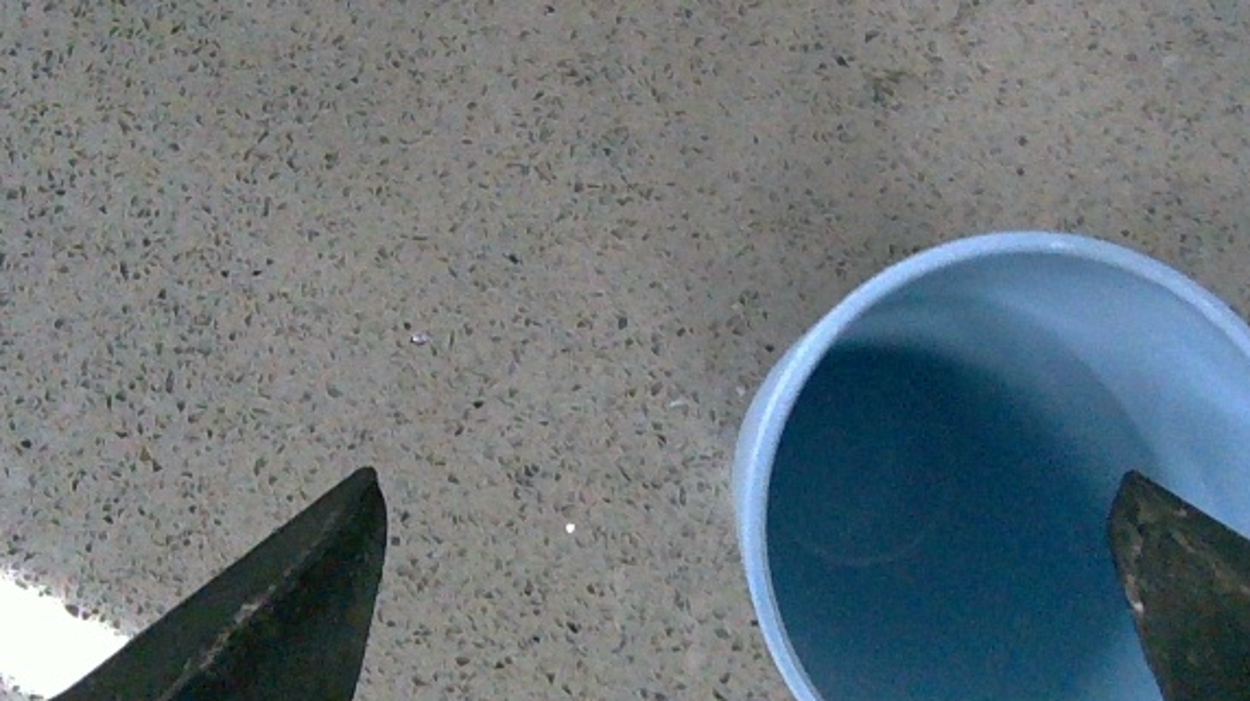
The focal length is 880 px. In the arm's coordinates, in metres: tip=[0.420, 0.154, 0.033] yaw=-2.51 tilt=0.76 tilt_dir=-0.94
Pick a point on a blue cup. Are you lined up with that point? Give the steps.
Blue cup: at (1187, 350)
Where the gripper would land, going straight down: (730, 504)
Gap right in the image ≈ 0.067 m
Gap up in the image ≈ 0.022 m
Image right, in the arm's axes = (cos(yaw), sin(yaw)) = (cos(-2.51), sin(-2.51)) = (-0.807, -0.590)
Image up, in the arm's axes = (-sin(yaw), cos(yaw)) = (0.590, -0.807)
Move = gap right × image right + gap up × image up = 0.067 × (-0.807, -0.590) + 0.022 × (0.590, -0.807) = (-0.041, -0.057) m
New position = tip + move = (0.420, 0.154) + (-0.041, -0.057) = (0.379, 0.097) m
Length of the move = √((-0.041)² + (-0.057)²) = 0.070 m
Lined up (within 0.02 m)? 0.070 ≥ 0.02, so no
